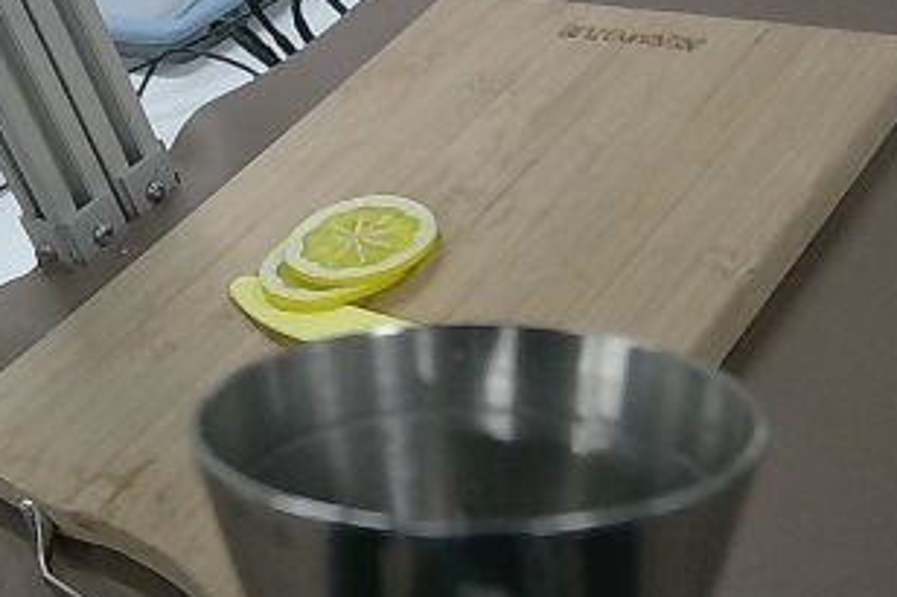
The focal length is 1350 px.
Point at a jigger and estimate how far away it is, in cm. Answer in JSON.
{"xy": [479, 493], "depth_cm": 13.6}
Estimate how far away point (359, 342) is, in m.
0.138
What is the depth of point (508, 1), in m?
0.646
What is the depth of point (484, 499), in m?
0.136
